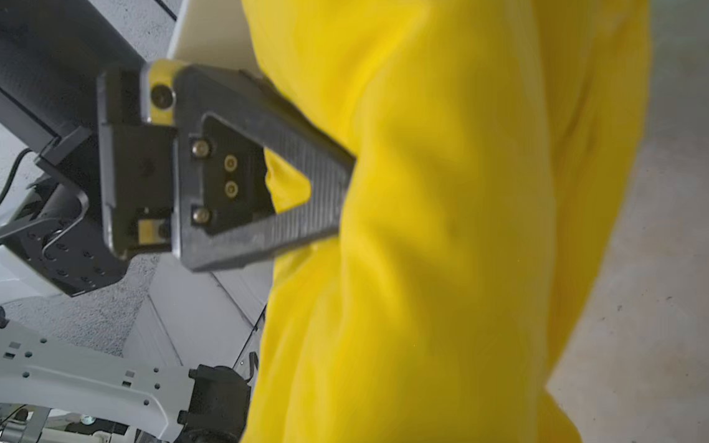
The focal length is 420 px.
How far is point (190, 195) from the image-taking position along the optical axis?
5.77 inches

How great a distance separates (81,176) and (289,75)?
19.0 cm

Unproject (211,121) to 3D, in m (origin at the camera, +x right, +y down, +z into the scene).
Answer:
(-0.048, -0.031, 0.140)

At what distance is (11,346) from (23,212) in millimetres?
181

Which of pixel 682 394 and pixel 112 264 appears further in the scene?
pixel 112 264

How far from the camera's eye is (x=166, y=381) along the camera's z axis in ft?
1.392

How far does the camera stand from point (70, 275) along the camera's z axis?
10.34 inches

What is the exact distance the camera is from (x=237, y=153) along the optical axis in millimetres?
148

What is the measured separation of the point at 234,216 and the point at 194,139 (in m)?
0.028

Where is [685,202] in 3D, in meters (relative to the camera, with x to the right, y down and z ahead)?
(0.195, -0.010, 0.261)

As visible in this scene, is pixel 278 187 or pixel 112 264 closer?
pixel 278 187

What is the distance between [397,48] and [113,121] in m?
0.122

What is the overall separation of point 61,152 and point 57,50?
1.86 inches

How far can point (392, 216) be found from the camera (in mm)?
64

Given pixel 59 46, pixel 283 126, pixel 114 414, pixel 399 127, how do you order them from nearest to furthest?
pixel 399 127 < pixel 283 126 < pixel 59 46 < pixel 114 414

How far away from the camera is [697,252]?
0.801 feet

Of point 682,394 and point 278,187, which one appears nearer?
point 278,187

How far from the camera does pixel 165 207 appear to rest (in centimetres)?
15.6

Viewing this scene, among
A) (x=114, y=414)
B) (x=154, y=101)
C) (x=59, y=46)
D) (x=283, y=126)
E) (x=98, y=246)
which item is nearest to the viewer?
(x=283, y=126)

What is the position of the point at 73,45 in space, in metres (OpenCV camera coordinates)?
(-0.143, -0.082, 0.209)

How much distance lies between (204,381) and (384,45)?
0.459 meters

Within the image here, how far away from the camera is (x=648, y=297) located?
0.834ft

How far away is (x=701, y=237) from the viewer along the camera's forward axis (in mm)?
246
